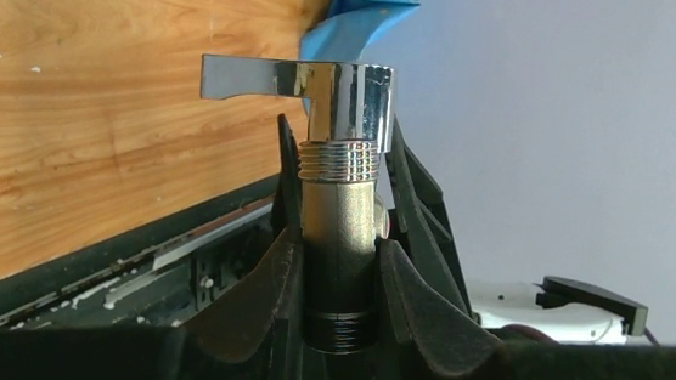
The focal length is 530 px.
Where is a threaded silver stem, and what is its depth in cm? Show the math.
Location: (334, 160)
Edges: (300, 162), (378, 162)
Size in the image = 378 − 300 = 78 px
Actual size ≈ 1.8 cm
Depth = focal length × actual size / size in the image = 530 × 1.8 / 78 = 12.2 cm
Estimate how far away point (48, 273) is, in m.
0.39
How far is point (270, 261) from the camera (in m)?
0.12
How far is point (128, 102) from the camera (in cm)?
42.0
